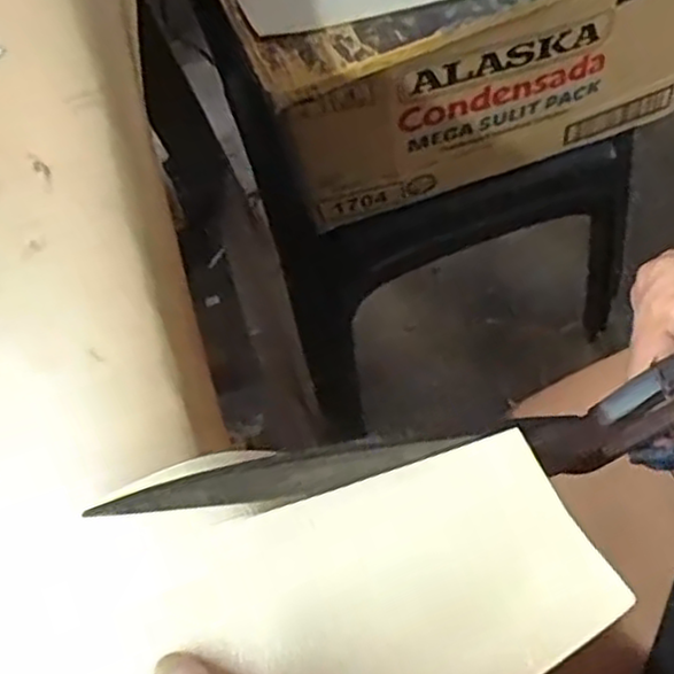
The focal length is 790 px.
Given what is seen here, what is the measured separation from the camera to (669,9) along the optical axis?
21.93 inches

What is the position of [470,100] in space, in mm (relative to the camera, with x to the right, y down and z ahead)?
(104, -184, 586)

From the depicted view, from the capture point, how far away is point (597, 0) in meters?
0.521

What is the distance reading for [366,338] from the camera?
1.095 meters

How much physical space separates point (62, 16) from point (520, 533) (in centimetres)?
27.9

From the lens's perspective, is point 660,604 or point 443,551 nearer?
point 443,551

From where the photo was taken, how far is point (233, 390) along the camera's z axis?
117.2 centimetres

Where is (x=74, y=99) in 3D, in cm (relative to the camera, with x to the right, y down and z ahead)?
(-10.1, -9.4, 31.3)

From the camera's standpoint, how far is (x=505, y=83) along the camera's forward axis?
1.891 ft

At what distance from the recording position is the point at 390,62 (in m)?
0.497

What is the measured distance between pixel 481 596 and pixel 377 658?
3.0 centimetres

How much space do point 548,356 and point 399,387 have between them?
0.722 ft

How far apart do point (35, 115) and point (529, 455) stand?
0.748 ft

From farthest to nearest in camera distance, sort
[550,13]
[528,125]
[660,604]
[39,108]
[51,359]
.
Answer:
[528,125] > [550,13] > [660,604] > [39,108] > [51,359]

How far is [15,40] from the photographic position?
327 mm

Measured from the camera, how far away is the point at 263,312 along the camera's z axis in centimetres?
121.4

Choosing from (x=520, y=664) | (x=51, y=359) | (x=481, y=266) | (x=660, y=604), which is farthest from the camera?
(x=481, y=266)

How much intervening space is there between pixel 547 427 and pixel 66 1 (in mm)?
273

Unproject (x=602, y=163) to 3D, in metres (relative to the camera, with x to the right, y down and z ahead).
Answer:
(0.248, -0.162, 0.698)

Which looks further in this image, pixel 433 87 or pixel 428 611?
pixel 433 87

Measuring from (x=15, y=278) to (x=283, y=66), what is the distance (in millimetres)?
267

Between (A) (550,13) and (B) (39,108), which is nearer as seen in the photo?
(B) (39,108)

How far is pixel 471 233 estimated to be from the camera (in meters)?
0.747
